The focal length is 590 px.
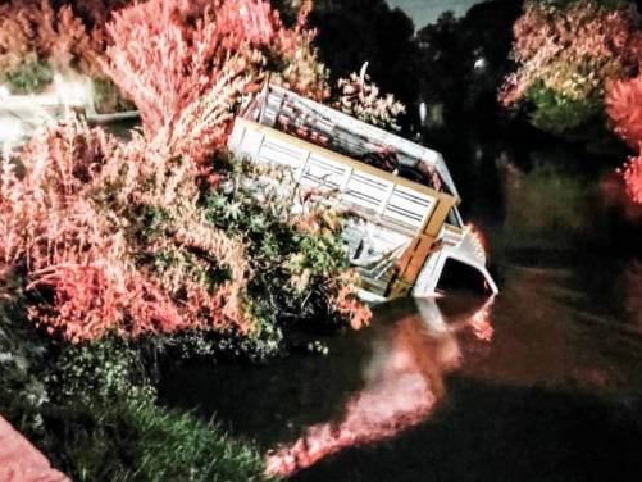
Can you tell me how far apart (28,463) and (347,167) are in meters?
7.25

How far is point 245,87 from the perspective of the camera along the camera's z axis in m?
12.0

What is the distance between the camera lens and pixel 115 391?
7.27 metres

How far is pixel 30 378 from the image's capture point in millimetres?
7001

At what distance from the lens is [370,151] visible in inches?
470

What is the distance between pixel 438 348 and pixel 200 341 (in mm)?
3911

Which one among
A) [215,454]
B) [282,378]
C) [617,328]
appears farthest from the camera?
[617,328]

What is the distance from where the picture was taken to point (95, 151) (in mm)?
8864

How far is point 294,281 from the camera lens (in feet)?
30.2

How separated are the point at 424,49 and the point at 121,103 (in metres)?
26.1

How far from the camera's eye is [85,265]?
24.9ft

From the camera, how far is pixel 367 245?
10.1 m

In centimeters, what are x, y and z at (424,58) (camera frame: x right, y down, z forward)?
(749, -1317, 4238)

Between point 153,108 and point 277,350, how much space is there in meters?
5.77

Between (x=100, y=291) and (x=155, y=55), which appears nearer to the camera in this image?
(x=100, y=291)

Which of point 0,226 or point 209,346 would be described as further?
point 209,346

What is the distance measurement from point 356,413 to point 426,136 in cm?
2785

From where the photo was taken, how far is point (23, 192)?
7.65 metres

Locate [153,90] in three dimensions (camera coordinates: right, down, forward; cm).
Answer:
(-328, -295, 1172)

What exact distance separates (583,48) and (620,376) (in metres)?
22.5

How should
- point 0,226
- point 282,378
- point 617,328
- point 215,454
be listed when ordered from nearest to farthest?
point 215,454 → point 0,226 → point 282,378 → point 617,328

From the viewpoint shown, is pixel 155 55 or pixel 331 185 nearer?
pixel 331 185

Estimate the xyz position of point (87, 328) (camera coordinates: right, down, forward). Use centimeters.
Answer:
(-286, 108, 737)
